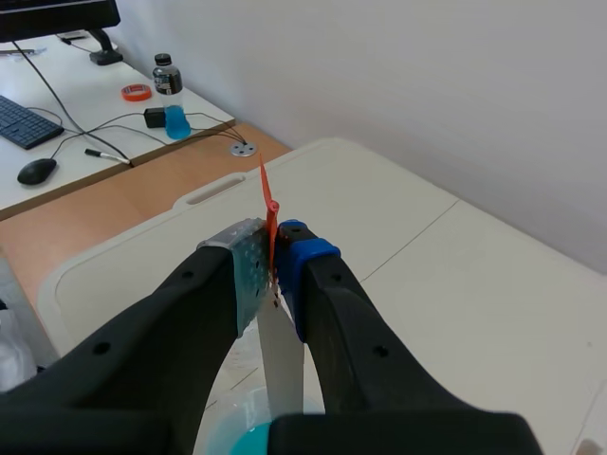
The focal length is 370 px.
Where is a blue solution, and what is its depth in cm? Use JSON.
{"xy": [177, 128], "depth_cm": 106.6}
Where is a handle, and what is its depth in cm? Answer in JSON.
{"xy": [230, 180], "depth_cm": 60.7}
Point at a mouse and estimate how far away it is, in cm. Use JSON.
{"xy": [36, 171], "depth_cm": 90.2}
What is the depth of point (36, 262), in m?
0.743
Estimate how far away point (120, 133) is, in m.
1.076
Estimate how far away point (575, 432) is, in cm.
35.2
